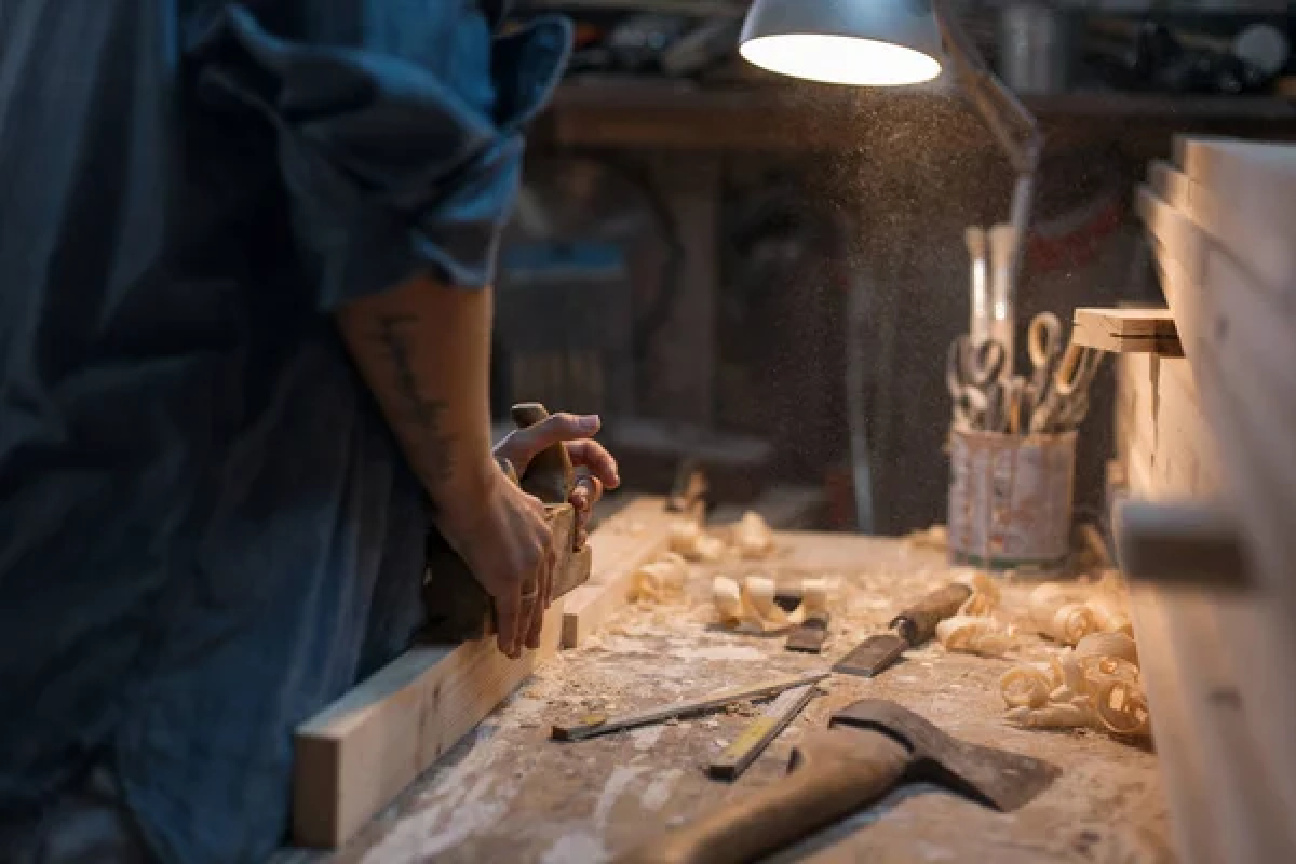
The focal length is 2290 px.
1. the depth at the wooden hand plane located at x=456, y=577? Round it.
1.5 m
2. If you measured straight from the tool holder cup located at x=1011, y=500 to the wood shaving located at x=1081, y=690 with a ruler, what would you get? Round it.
0.4 m
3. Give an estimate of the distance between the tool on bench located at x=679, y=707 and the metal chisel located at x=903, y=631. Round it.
0.3 m
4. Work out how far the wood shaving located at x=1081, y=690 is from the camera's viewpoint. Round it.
1.5 m
